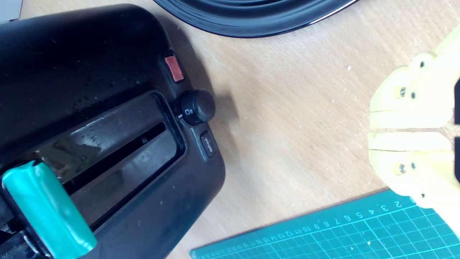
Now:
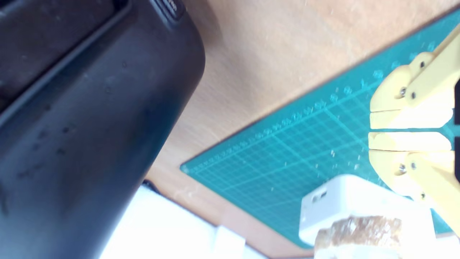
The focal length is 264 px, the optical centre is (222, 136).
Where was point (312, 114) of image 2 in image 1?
[301, 235]
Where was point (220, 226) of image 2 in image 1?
out of view
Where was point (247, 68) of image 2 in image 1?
[255, 187]
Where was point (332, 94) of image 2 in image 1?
[315, 223]
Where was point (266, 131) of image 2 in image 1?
[265, 239]
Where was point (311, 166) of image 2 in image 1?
out of view
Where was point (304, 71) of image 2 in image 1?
[295, 200]
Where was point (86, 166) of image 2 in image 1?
[139, 244]
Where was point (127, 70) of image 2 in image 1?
[174, 189]
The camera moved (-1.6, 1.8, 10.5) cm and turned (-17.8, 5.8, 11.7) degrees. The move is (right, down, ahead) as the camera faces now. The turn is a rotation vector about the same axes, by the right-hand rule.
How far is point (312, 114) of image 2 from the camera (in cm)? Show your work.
Same point in image 1: (301, 235)
Lens distortion: small
Without the rotation = (301, 235) rotated by (17.8, -5.8, -11.7) degrees = (278, 134)
Disparity in x = 278 - 312 = -34 px
Pixels from centre = 278 - 222 = 56 px
Depth = (focal length * move right - pixels from centre * move ahead) / disparity = (264 * (-1.6) - 56 * 10.5) / (-34) = (-422.4 - 588) / (-34) = -1010.4 / (-34) = 29.7 cm
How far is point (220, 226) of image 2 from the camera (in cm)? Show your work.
Same point in image 1: out of view, so can't triangulate
Depth by eye ~ 59.6 cm
